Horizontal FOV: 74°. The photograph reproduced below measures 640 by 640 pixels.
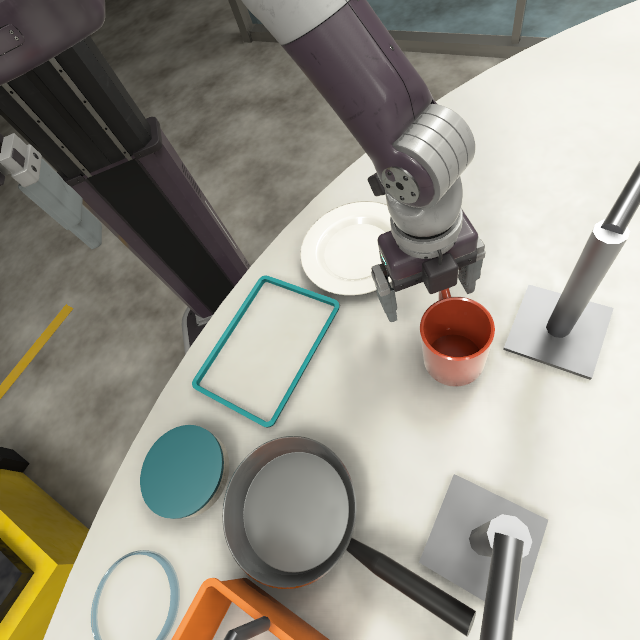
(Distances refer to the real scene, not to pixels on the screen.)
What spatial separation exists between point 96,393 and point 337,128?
169.8 centimetres

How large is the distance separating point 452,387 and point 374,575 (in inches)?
9.15

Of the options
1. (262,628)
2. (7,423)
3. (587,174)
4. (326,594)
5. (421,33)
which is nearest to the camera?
(262,628)

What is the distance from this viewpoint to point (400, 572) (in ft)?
1.354

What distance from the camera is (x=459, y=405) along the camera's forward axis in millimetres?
519

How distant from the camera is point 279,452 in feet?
1.767

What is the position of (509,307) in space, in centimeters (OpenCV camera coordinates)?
(25.3, -1.7, 56.3)

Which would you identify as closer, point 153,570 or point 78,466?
point 153,570

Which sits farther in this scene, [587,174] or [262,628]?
[587,174]

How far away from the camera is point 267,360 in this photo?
61.3cm

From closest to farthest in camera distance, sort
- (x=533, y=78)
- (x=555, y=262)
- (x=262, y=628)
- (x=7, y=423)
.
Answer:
1. (x=262, y=628)
2. (x=555, y=262)
3. (x=533, y=78)
4. (x=7, y=423)

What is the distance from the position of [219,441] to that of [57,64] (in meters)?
0.711

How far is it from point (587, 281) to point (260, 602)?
46.1 cm

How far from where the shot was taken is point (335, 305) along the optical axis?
2.034 feet

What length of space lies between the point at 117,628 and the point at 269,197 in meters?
1.830

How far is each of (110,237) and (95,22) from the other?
1852 millimetres

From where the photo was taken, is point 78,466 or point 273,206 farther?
point 273,206

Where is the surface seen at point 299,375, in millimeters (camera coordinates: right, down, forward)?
(-28, 76, 581)

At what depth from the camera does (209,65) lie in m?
2.770

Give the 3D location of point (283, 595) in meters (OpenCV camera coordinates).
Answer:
(-0.041, 0.306, 0.469)

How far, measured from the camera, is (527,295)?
1.829 ft

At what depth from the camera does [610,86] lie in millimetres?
701

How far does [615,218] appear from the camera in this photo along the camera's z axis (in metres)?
0.363
